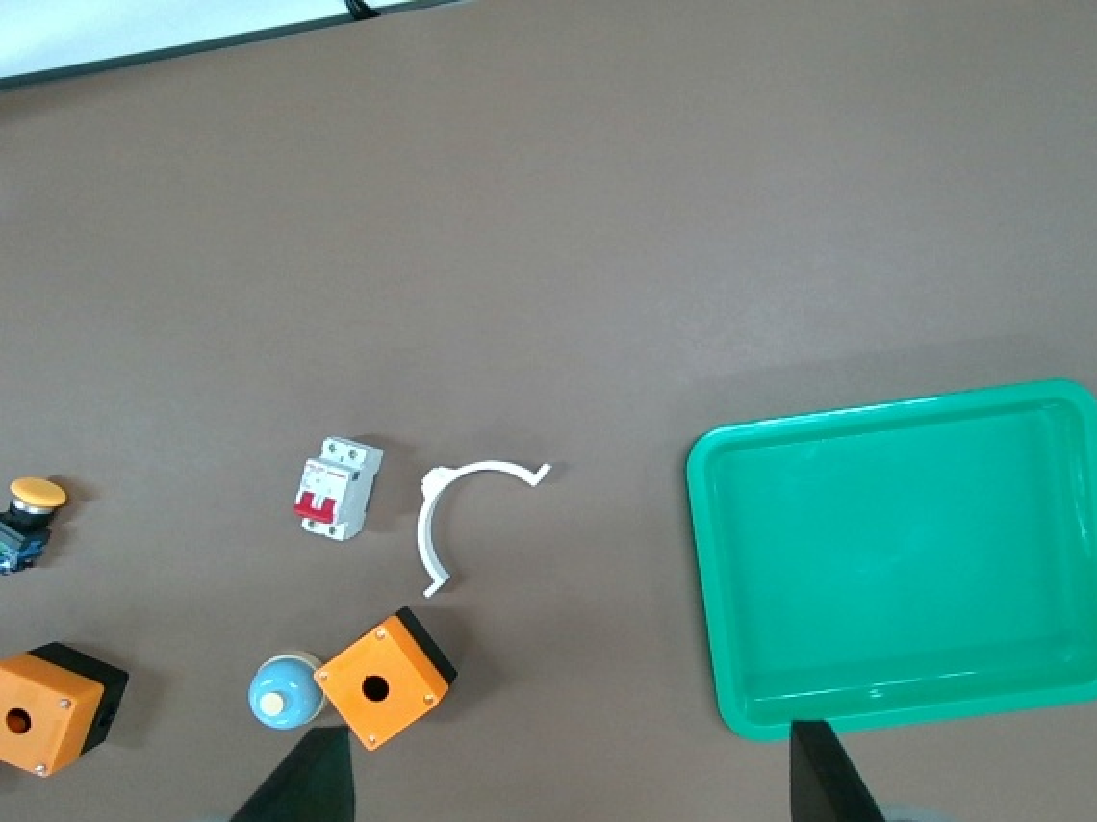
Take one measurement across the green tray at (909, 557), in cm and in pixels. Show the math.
True size ≈ 26.3 cm
Edges: (888, 404), (930, 718)
Size in pixels = √((930 - 888)² + (718 - 404)²) = 317 px
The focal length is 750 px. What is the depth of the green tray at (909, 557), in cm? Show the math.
Depth = focal length × true size / size in pixels = 750 × 26.3 / 317 = 62.2 cm
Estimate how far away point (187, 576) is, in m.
0.655
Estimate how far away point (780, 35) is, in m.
0.597
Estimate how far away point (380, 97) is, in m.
0.615
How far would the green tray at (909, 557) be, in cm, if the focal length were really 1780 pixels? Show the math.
Depth = focal length × true size / size in pixels = 1780 × 26.3 / 317 = 147.7 cm
